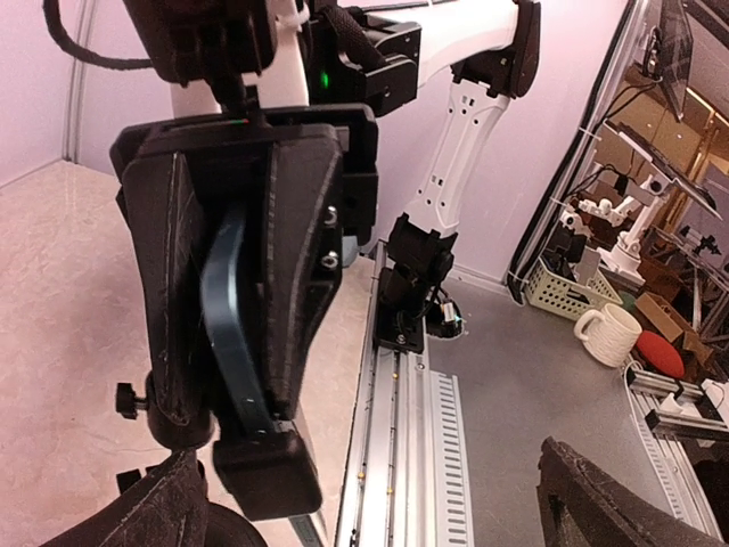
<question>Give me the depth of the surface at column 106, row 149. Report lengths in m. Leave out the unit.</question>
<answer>0.73</answer>
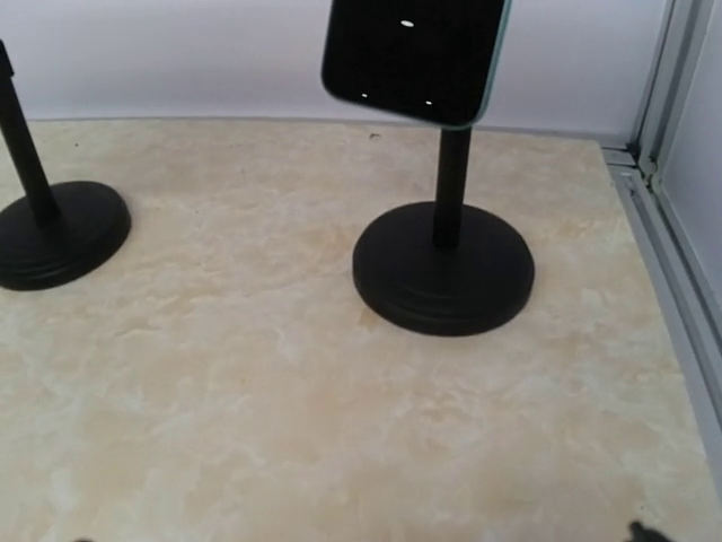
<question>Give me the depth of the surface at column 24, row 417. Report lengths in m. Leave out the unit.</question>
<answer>0.28</answer>
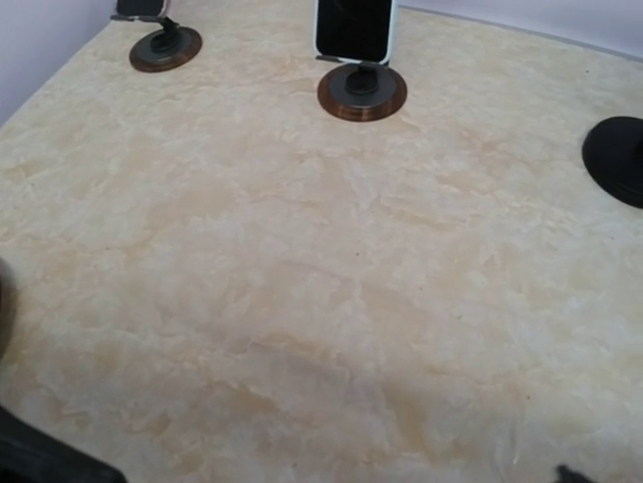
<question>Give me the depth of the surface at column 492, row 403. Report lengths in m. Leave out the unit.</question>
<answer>0.33</answer>
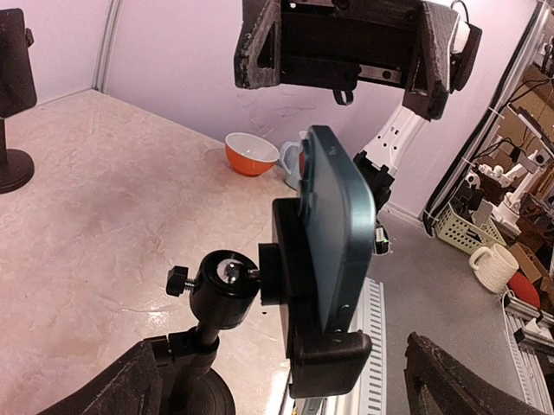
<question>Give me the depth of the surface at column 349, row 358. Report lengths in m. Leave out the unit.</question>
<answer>0.08</answer>
